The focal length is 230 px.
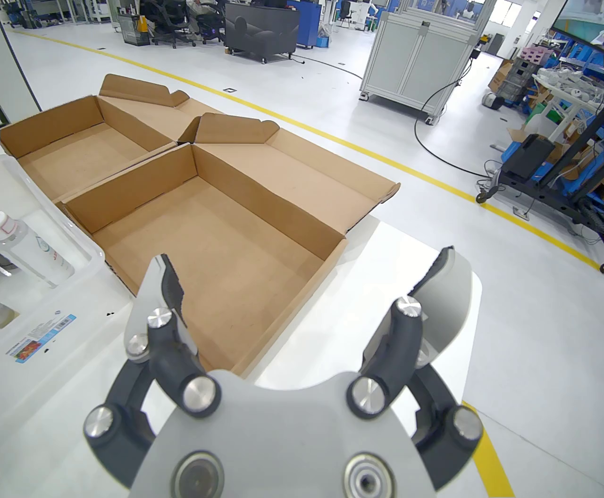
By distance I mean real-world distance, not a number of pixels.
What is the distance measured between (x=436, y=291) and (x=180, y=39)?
507.6cm

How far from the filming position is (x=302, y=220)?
0.340 m

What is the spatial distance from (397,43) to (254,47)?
205.0 cm

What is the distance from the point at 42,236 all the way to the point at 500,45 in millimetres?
8340

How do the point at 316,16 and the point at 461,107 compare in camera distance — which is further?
the point at 316,16

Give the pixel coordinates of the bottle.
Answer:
[29, 250]

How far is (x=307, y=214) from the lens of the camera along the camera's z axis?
12.90 inches

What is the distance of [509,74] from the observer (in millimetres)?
2998

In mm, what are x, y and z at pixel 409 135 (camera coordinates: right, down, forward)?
(1162, -1045, 2187)

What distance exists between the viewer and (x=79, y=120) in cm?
49.2

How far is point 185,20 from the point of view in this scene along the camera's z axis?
10.902 feet

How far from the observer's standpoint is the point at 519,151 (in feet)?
4.493

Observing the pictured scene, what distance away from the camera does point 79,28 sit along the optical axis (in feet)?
13.258

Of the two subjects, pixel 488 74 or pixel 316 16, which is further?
pixel 488 74

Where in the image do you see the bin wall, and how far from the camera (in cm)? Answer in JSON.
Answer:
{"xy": [82, 299], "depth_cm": 22.4}

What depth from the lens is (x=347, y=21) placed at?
5.910 m

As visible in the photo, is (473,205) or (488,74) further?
(488,74)

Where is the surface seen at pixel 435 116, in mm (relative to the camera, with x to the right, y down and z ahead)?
(1520, -1317, 2298)

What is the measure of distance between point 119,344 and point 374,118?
275.1cm
